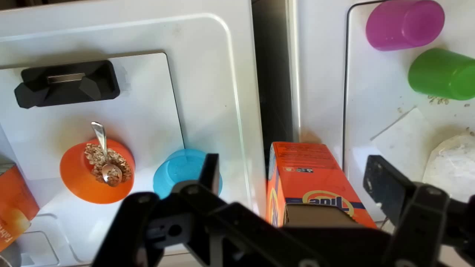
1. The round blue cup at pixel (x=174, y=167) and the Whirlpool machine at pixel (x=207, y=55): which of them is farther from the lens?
The round blue cup.
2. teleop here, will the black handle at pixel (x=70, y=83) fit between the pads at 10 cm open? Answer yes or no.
Yes.
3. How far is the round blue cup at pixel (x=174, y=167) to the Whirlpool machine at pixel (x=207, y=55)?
21.3 cm.
